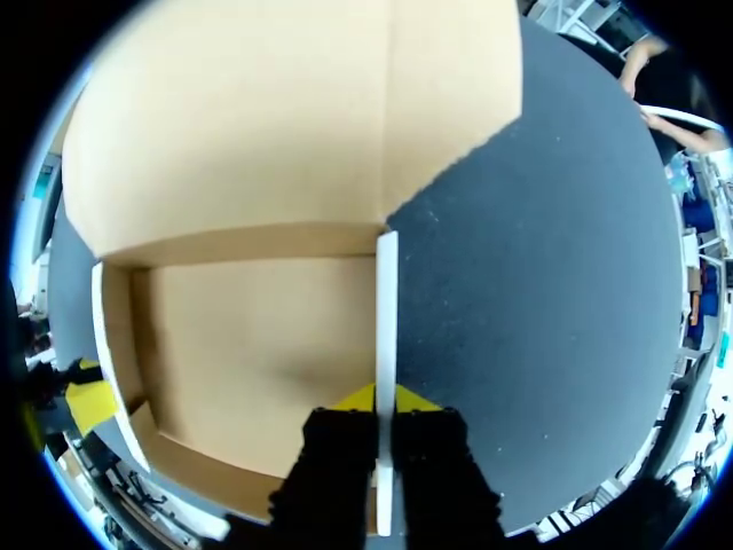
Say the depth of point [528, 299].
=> 11.7 centimetres
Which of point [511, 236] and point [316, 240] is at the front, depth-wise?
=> Point [316, 240]
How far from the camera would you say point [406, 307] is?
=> 11.3 centimetres
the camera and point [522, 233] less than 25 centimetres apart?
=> Yes
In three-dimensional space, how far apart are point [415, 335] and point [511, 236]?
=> 7.5 centimetres
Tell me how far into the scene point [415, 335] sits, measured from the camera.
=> 11.4 centimetres
